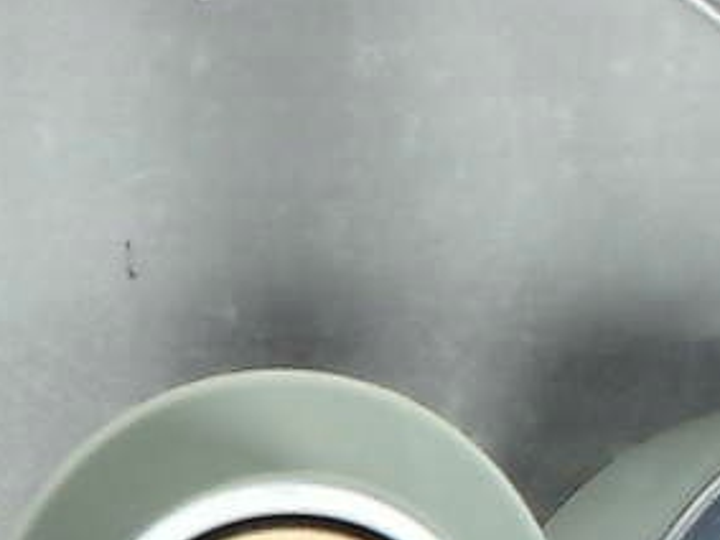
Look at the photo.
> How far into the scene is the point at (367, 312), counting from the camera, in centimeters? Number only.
43.1
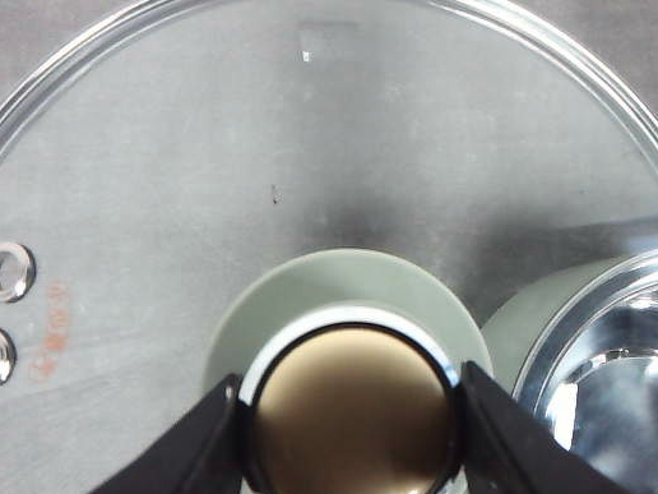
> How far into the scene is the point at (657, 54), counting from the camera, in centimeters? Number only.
45.0
